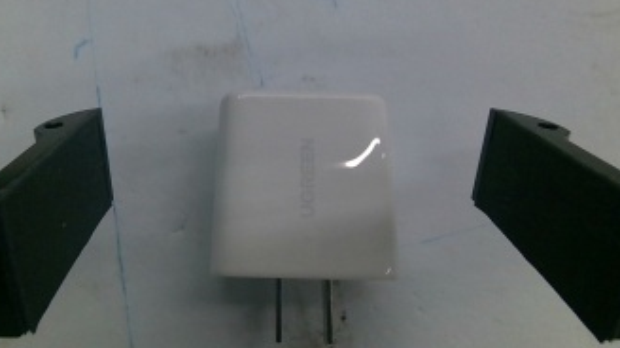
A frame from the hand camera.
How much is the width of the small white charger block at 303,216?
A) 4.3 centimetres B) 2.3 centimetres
A) 4.3 centimetres
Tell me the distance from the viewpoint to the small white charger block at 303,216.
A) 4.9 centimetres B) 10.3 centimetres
B) 10.3 centimetres
